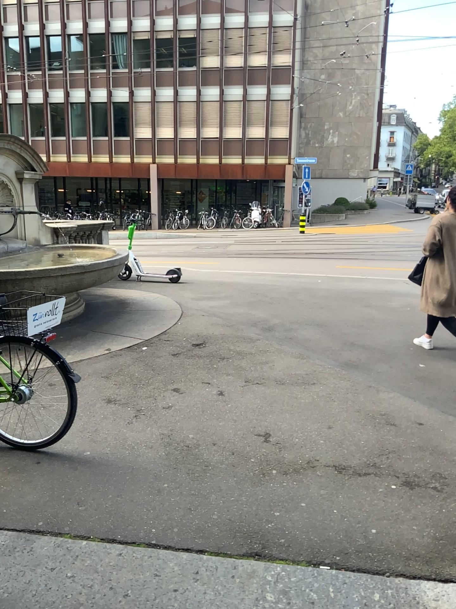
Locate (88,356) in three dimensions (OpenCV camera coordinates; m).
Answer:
(-1.32, 0.56, 4.78)

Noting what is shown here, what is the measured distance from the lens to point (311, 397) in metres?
3.97

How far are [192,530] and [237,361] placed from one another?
2.53 metres

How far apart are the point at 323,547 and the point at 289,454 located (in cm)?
85

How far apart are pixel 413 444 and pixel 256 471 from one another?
1.07 m

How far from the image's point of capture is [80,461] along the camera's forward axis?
115 inches

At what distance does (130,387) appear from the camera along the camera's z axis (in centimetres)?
407

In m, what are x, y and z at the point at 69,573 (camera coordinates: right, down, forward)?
(-0.64, 1.12, 2.05)

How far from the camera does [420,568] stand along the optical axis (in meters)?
2.10

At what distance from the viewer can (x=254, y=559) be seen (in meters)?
2.13

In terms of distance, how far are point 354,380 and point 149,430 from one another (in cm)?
189

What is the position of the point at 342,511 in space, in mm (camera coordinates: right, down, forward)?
(569, 1056, 2492)

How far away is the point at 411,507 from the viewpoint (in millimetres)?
2539

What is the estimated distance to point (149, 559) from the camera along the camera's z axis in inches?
83.7

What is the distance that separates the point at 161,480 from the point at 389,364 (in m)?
2.74

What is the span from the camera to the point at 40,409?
3557 millimetres

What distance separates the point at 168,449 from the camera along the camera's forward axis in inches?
121
